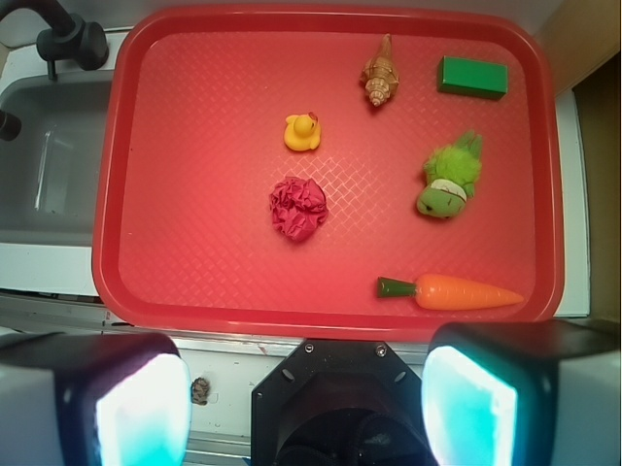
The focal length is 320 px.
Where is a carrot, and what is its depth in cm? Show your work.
Pixel: (455, 291)
Edges: (448, 310), (452, 277)
Size in pixels = sqrt((452 - 448)^2 + (310 - 277)^2) = 33 px
Actual size ≈ 2.7 cm
Distance from the camera = focal length * actual size / size in pixels = 320 * 2.7 / 33 = 26.2 cm
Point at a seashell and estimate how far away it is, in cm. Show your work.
Pixel: (379, 76)
Edges: (361, 74), (395, 68)
Size in pixels = sqrt((395 - 361)^2 + (74 - 68)^2) = 35 px
Actual size ≈ 2.9 cm
Distance from the camera = focal length * actual size / size in pixels = 320 * 2.9 / 35 = 26.5 cm
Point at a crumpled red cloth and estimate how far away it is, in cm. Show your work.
Pixel: (297, 208)
Edges: (275, 229), (318, 185)
Size in pixels = sqrt((318 - 275)^2 + (229 - 185)^2) = 62 px
Actual size ≈ 5.0 cm
Distance from the camera = focal length * actual size / size in pixels = 320 * 5.0 / 62 = 25.8 cm
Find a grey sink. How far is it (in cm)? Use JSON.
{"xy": [45, 174], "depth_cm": 30.7}
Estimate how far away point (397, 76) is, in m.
0.271
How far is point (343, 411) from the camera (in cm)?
18.9
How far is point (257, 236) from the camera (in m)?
0.283
